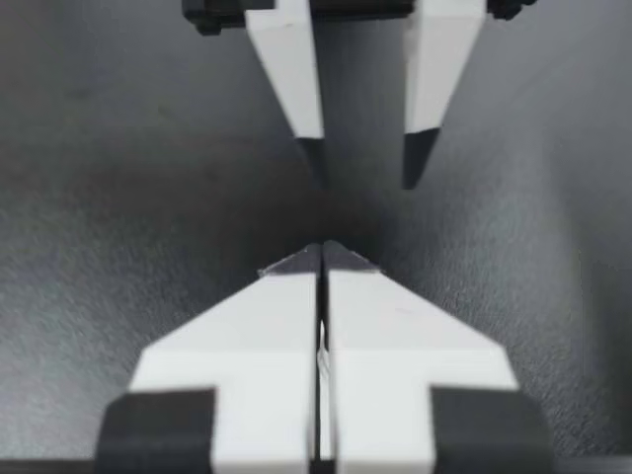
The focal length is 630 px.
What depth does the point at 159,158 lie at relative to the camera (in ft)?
1.154

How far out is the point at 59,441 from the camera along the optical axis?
0.270 meters

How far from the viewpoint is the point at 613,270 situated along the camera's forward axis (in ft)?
1.004

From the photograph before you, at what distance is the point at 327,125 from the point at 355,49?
6.7 cm

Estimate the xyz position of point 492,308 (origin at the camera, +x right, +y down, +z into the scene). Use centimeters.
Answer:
(8.5, 3.0, 29.8)

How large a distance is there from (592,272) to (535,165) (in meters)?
0.069

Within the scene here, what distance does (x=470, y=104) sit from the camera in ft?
1.210

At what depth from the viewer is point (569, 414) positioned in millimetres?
269

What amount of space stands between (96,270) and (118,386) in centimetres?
6.4

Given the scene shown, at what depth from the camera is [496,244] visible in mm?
317

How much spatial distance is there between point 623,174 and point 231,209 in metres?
0.210

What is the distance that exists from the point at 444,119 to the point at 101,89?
207mm

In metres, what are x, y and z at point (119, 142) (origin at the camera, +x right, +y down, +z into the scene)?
(-0.110, -0.059, 0.359)

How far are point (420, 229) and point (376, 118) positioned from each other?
0.262 ft

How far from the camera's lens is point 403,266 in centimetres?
31.1

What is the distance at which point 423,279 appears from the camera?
1.005 feet

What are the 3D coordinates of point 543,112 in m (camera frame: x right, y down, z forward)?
(0.133, -0.078, 0.364)

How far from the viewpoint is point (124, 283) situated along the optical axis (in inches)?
12.20
